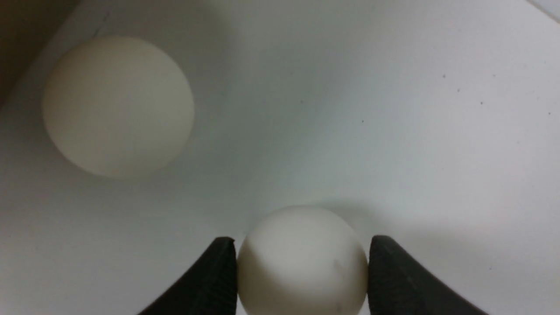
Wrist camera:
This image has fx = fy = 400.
What depth would a depth sensor at the camera report for the white ball @ <302, 267>? (in cm) Answer: 10.7
Q: distance between pixel <329, 257> and the white ball @ <302, 267>? (in cm) Answer: 0.8
how far away is pixel <375, 59> from pixel <215, 298>
(in cm) Answer: 9.8
I'd like to know which is nearer the camera: pixel <55, 282> or pixel <215, 298>. Answer: pixel <215, 298>
Of the two, pixel <240, 263> and pixel <248, 164>, which one is farther back? Answer: pixel <248, 164>
